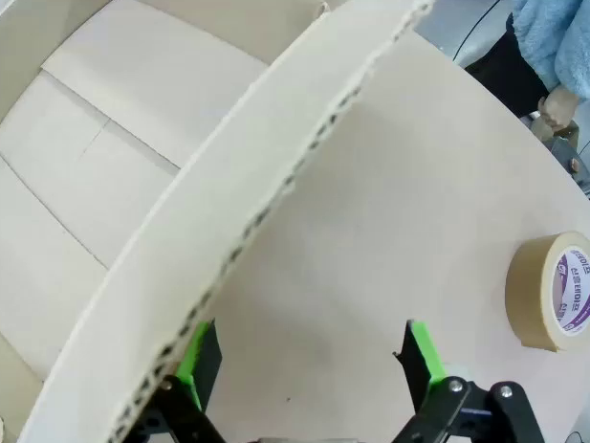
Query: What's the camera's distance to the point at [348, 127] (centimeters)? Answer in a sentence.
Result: From the lens, the point at [348, 127] is about 28.4 centimeters away.
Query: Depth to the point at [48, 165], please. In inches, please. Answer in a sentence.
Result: The point at [48, 165] is at a depth of 9.7 inches.
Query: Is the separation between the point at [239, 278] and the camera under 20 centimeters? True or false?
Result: false
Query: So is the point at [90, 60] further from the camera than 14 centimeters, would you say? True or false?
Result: true
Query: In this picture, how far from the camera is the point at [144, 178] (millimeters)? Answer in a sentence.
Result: From the lens, the point at [144, 178] is about 256 millimeters away.
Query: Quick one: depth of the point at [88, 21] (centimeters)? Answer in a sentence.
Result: From where the picture was taken, the point at [88, 21] is about 27.9 centimeters away.
